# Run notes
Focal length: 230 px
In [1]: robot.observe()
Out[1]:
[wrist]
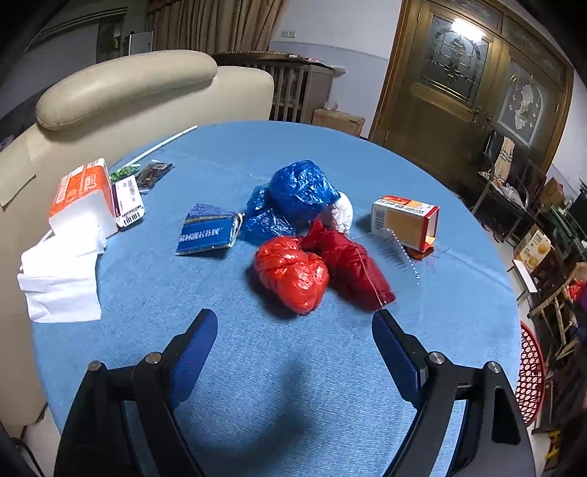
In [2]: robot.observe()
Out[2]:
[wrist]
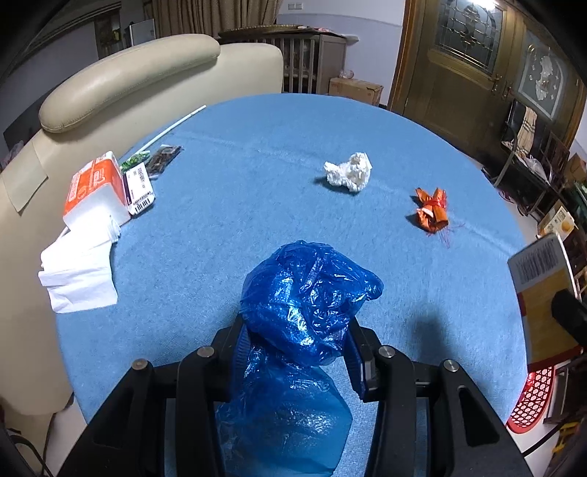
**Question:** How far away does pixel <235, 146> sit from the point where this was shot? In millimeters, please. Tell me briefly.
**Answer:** Around 354 mm.

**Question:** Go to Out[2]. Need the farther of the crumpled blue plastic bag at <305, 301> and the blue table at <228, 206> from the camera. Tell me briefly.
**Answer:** The farther one is the blue table.

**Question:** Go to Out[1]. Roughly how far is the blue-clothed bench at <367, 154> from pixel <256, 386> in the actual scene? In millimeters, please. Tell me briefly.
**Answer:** My estimate is 560 mm.

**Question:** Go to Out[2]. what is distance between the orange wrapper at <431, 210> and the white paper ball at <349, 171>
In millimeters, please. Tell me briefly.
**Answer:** Roughly 120 mm in a straight line.

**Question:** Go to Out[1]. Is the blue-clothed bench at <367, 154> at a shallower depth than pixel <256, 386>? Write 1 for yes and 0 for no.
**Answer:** 0

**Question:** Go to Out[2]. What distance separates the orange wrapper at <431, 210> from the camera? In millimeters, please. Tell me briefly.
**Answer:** The orange wrapper at <431, 210> sits about 250 mm away.

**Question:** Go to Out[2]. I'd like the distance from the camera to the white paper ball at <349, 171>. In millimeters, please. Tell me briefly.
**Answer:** About 267 mm from the camera.

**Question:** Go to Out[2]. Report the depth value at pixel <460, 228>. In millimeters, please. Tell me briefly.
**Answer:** Roughly 260 mm.

